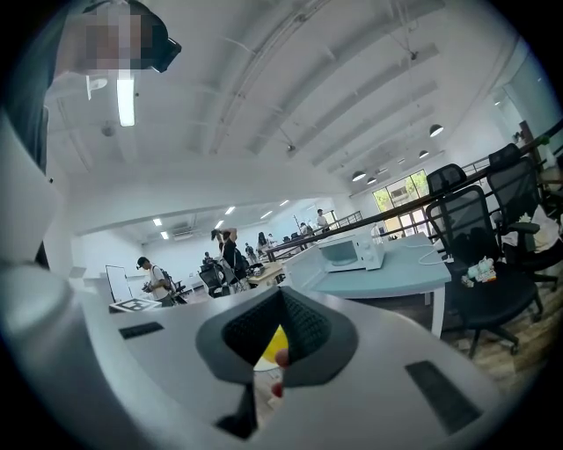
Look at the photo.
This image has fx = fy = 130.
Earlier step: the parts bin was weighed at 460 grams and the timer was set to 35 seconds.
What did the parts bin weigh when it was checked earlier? 460 grams
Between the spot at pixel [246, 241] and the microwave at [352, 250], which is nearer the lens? the microwave at [352, 250]
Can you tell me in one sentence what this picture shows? It is a wide fisheye view of a bright office-like room with a white ceiling, people in the background, black mesh chairs on the right, and a dark gripper frame in the foreground.
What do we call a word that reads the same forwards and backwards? A word that reads the same in both directions is called a palindrome.
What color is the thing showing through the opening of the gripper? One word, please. Yellow
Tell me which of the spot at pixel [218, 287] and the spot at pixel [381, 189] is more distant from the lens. the spot at pixel [381, 189]
